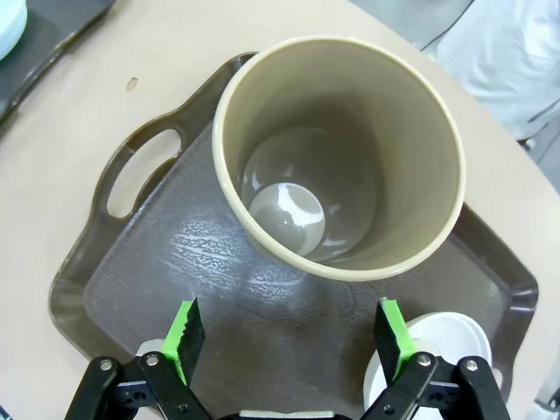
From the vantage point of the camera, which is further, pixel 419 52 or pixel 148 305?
pixel 419 52

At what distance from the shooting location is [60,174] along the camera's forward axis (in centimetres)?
24.0

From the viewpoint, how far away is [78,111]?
0.823 feet

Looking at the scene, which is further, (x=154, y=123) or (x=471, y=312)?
(x=471, y=312)

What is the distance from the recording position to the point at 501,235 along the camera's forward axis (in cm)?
28.5

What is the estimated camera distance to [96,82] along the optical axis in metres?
0.257

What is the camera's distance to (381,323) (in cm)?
12.5

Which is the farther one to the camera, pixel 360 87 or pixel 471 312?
pixel 471 312

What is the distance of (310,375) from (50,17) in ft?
1.584

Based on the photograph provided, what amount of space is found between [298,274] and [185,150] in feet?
0.449

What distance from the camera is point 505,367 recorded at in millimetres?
240

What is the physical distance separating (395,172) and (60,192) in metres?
0.269

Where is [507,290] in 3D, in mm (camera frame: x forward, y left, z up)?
(274, -240, -79)

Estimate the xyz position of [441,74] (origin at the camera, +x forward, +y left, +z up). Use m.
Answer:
(0.306, -0.182, 0.161)

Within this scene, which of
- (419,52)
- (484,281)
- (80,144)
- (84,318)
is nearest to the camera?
(84,318)

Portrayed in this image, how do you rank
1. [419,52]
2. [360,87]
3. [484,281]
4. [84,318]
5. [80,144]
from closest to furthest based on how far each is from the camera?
[360,87] < [84,318] < [80,144] < [484,281] < [419,52]

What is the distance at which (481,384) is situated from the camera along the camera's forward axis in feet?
0.245

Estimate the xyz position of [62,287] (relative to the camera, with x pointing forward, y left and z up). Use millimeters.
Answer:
(207, 173, -56)

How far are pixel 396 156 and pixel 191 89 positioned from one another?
20.2cm

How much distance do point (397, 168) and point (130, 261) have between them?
20.5 cm

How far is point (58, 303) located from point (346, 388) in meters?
0.245

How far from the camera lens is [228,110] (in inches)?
3.91

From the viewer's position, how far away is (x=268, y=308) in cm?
24.1
